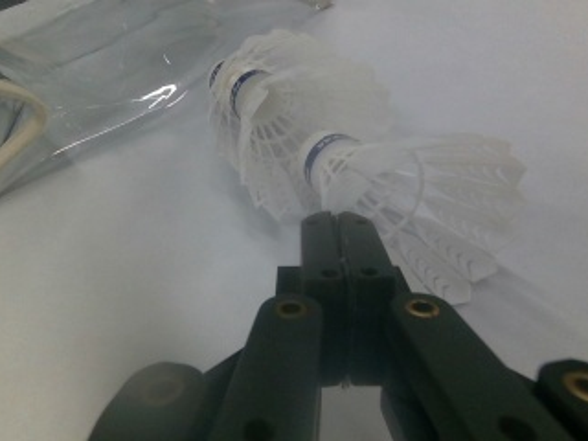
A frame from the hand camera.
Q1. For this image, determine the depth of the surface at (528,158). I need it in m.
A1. 0.159 meters.

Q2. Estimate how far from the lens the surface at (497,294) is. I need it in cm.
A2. 12.8 centimeters.

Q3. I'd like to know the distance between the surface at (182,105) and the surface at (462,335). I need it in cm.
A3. 20.9 centimeters.

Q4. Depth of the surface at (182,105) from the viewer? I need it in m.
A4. 0.231 meters.

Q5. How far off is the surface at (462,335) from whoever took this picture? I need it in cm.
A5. 6.3 centimeters.

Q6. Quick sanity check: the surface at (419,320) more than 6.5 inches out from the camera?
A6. No.

